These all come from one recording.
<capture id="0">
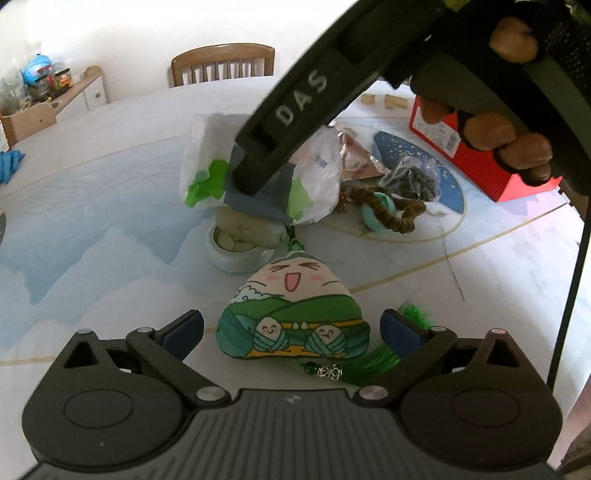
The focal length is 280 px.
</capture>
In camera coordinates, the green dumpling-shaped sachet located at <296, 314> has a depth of 12.9 cm.
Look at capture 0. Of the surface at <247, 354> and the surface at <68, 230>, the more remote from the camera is the surface at <68, 230>.
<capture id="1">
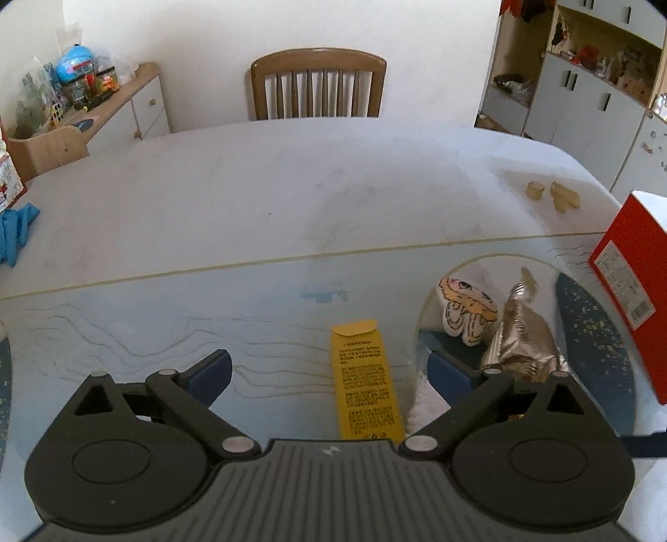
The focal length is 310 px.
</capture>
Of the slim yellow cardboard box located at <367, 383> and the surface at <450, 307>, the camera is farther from the surface at <450, 307>.
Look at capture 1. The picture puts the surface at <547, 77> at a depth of 162.2 cm.
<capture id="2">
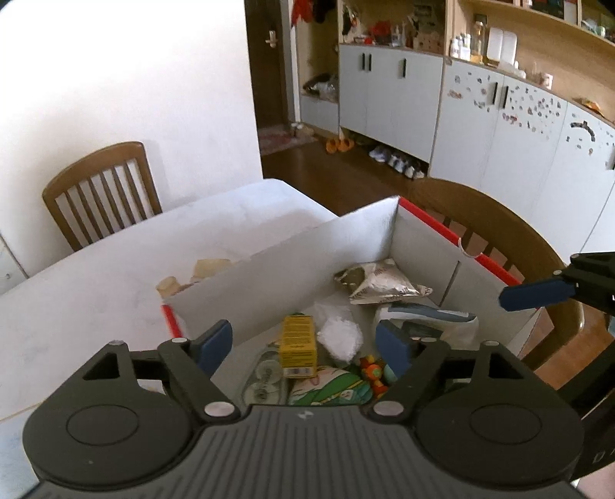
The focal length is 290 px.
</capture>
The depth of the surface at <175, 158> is 109.5 cm.
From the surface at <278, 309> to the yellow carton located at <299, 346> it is 8.0 cm.
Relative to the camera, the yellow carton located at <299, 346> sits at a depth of 24.2 cm.
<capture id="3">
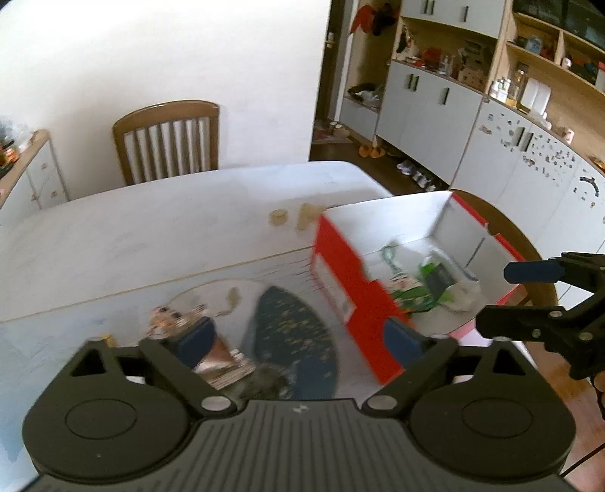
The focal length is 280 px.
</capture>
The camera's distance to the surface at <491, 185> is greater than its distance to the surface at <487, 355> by 157.8 cm.
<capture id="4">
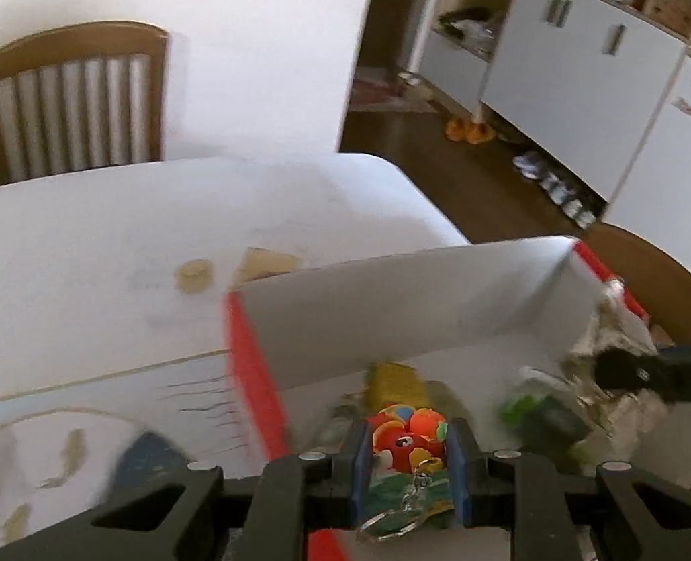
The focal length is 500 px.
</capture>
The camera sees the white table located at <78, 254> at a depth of 44.0 cm.
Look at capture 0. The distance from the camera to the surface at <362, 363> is 15.4 cm.
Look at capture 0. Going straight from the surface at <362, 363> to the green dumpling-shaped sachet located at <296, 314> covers 6.2 cm.
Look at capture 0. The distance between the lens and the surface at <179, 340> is 10.7 cm.
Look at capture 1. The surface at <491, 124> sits 241.4 cm from the camera.
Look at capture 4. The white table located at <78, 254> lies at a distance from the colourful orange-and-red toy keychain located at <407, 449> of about 41.7 cm.
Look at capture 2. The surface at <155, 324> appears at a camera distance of 33.3 cm.
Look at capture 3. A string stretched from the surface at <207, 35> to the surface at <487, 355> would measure 128.8 cm.
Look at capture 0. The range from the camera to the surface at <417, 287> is 20.0 cm.
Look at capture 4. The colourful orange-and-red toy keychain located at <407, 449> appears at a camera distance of 13.6 cm.
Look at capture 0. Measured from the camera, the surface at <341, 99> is 8.9 cm away.
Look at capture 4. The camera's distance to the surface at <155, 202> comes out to 51.3 cm.
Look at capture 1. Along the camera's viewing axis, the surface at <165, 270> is 25.3 cm out.
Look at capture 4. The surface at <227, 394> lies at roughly 35.8 cm from the camera.
